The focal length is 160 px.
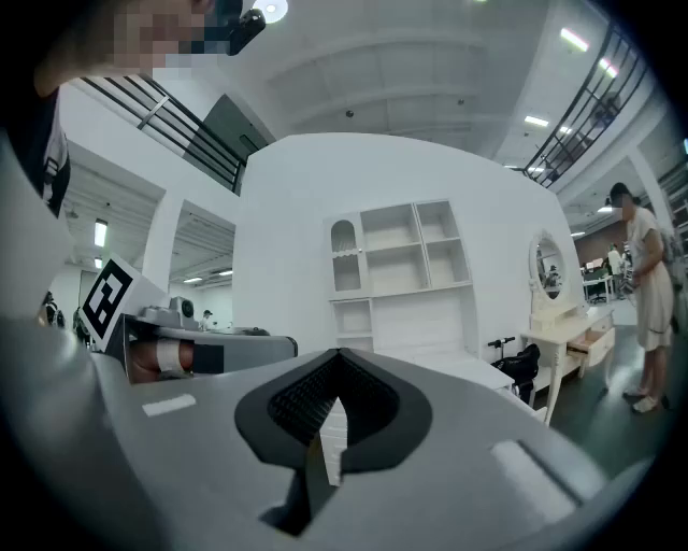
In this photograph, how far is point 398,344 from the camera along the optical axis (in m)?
1.17

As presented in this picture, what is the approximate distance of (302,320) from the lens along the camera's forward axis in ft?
4.44

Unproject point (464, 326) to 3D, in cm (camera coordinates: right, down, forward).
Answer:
(90.9, 40.8, 101.7)

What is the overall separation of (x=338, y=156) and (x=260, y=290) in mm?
1659

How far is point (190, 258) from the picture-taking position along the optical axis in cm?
300.2

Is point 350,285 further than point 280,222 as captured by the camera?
No

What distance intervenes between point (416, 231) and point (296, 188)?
1.34m

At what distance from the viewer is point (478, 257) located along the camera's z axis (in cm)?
109.0

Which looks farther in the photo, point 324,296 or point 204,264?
point 204,264

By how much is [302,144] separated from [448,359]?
2.74 metres

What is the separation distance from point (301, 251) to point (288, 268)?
7.98 inches

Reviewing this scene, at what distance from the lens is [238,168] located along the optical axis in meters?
2.10

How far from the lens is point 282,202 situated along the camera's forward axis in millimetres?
1663

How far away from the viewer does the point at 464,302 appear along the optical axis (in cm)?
101.4

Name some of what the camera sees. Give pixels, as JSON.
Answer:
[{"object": "vanity table", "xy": [563, 327]}]

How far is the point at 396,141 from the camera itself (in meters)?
1.47

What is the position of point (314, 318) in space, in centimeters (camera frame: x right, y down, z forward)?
(-23.9, 38.6, 132.7)

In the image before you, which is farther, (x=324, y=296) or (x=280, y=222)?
(x=280, y=222)
